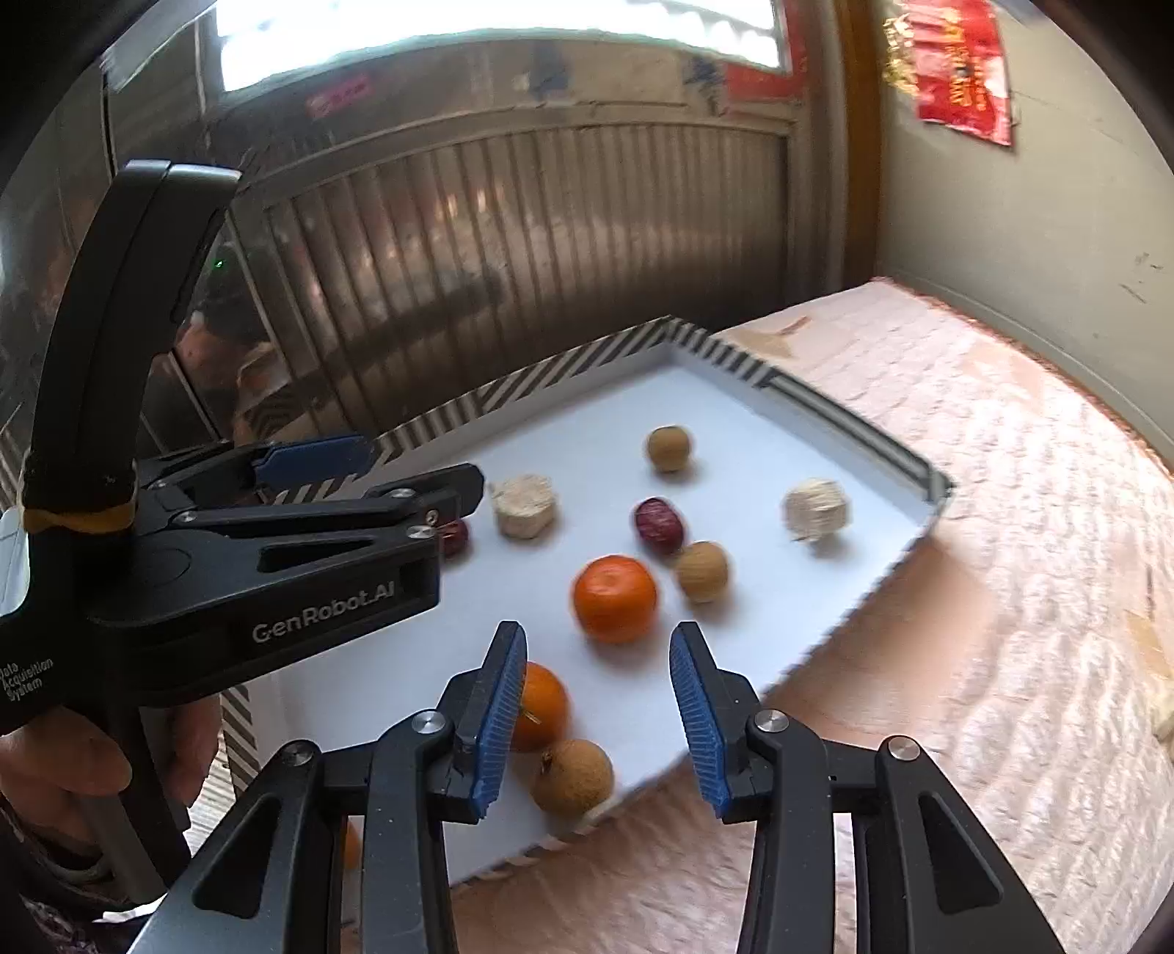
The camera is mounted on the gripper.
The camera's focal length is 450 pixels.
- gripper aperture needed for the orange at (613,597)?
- 1.2 inches
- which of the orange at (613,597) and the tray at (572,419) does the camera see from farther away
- the tray
